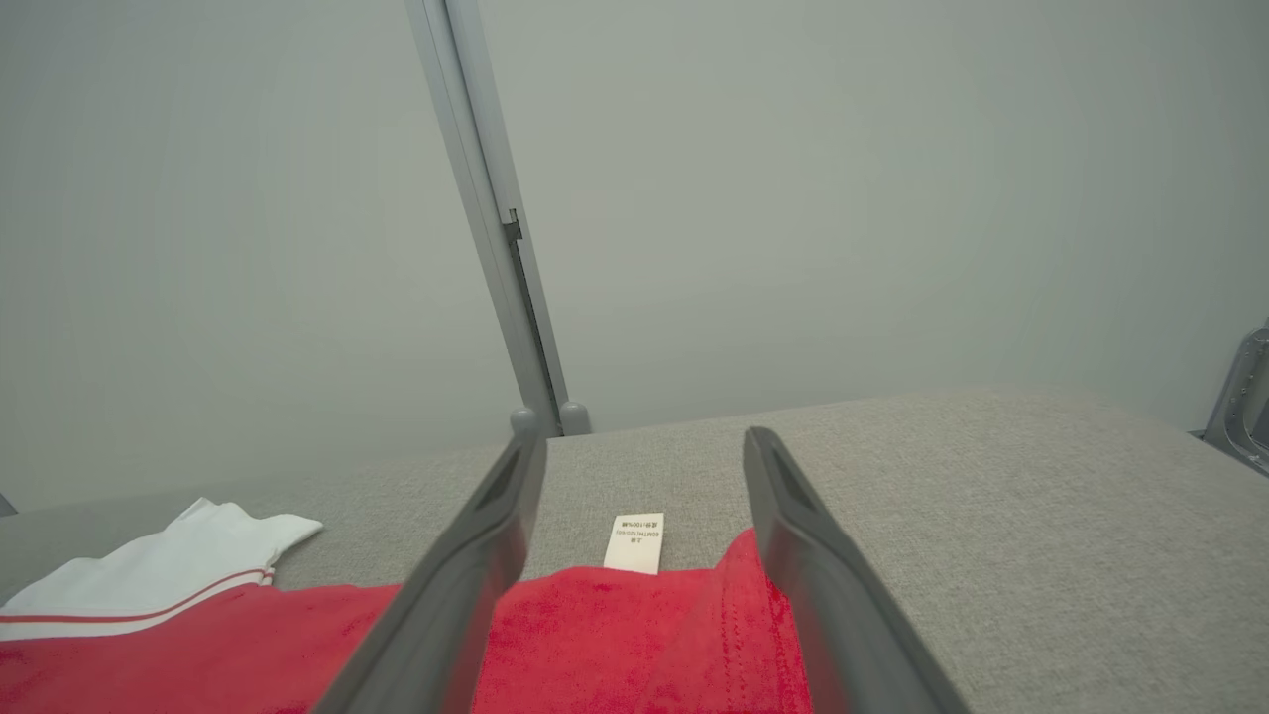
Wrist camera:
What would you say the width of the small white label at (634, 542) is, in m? I'd put it at 0.025 meters.
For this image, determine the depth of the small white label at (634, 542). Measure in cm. It's about 23.1 centimeters away.
